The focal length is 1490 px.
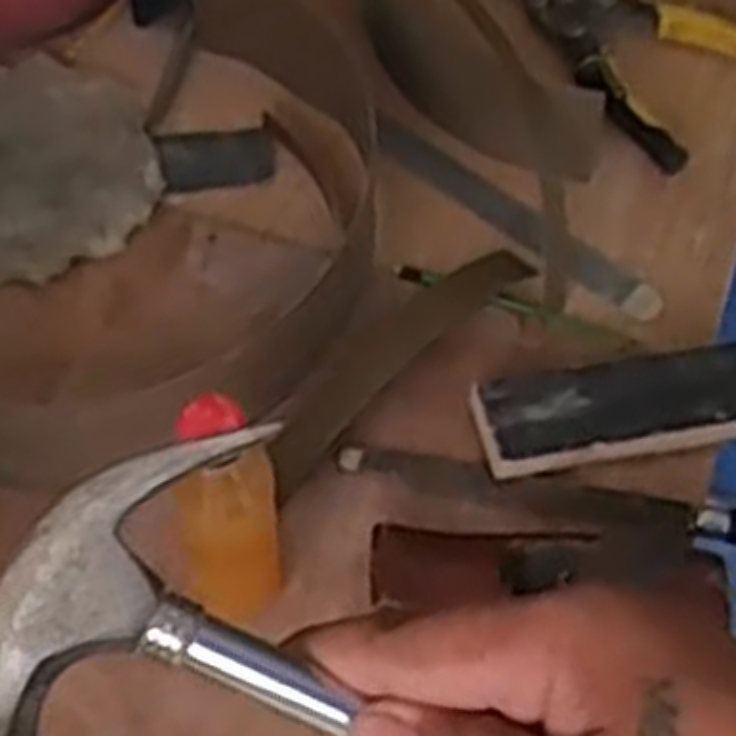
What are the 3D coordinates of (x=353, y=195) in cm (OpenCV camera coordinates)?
(-0.9, -11.3, 98.3)

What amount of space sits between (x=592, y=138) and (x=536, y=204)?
75 millimetres

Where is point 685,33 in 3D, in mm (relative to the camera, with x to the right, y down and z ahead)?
(229, -241, 1077)

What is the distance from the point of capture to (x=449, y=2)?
974 millimetres

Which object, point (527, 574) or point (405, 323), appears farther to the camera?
point (405, 323)

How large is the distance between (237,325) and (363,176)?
14.9 cm

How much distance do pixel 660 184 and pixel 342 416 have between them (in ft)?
0.95

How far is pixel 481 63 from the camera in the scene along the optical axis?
96.5 cm

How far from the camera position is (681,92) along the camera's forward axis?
1056 mm

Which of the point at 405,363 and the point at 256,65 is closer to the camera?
the point at 405,363

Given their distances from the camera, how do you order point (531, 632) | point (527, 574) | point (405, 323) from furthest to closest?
point (405, 323), point (527, 574), point (531, 632)

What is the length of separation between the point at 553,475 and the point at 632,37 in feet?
1.18

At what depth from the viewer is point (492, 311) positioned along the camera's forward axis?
36.44 inches

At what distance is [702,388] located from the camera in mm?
872

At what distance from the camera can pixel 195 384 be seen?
827 mm

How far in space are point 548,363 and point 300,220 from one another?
19.4 centimetres

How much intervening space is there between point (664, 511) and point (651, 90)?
34.5cm

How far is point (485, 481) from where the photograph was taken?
0.85 m

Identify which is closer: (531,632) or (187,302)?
(531,632)

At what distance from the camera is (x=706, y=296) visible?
3.103 feet

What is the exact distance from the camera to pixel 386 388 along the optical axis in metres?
0.89

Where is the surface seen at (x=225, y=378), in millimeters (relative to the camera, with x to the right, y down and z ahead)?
(-78, 6, 826)

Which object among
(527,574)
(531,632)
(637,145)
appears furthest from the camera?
(637,145)
